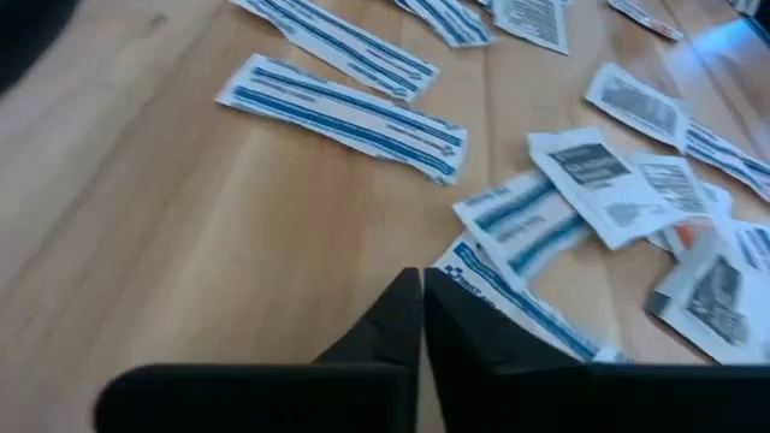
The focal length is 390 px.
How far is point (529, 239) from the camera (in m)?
0.132
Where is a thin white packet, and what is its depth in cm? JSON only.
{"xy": [522, 221], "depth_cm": 13.5}
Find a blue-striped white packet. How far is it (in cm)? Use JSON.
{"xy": [271, 89], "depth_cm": 14.2}
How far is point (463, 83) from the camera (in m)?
0.178
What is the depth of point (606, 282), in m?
0.133
